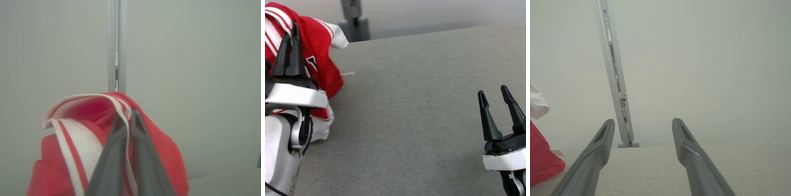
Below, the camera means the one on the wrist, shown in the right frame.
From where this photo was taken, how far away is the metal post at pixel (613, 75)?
0.689 metres.

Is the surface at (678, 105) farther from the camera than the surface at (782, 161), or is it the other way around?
The surface at (678, 105).

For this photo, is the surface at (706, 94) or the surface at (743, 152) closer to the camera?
The surface at (743, 152).

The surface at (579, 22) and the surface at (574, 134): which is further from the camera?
The surface at (574, 134).

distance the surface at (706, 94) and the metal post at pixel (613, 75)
0.450 metres.

